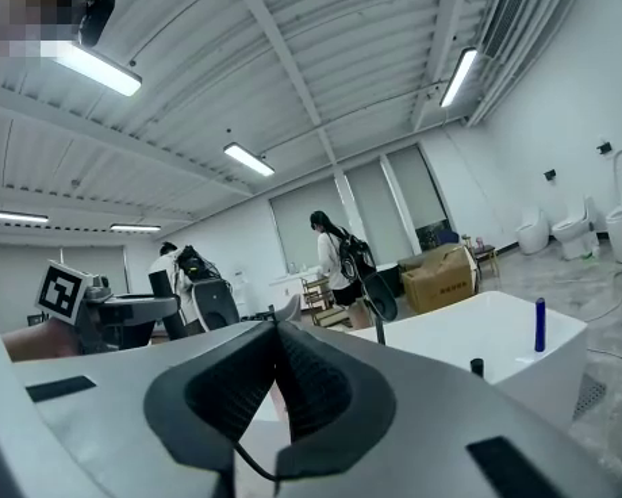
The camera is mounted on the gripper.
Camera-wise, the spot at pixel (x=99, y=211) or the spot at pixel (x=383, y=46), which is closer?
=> The spot at pixel (x=383, y=46).
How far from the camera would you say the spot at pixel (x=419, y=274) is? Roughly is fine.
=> 266 centimeters.
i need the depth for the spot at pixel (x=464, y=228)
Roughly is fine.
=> I'd estimate 365 centimeters.
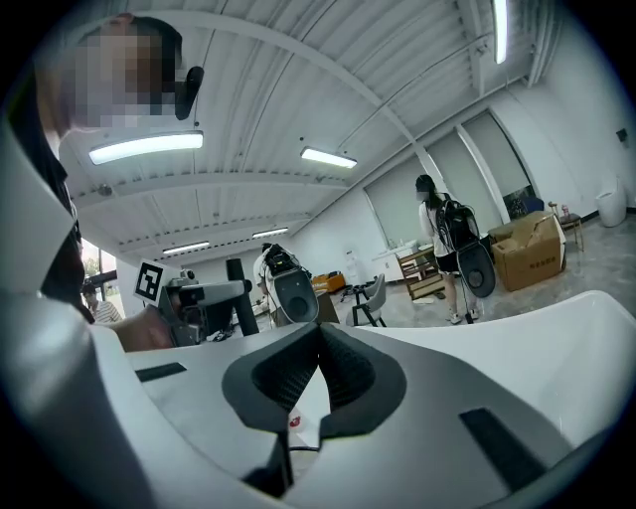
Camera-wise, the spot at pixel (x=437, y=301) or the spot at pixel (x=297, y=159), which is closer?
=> The spot at pixel (x=437, y=301).
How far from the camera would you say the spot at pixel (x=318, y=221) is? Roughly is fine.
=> 528 centimeters.
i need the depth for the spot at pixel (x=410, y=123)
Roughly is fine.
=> I'd estimate 214 centimeters.
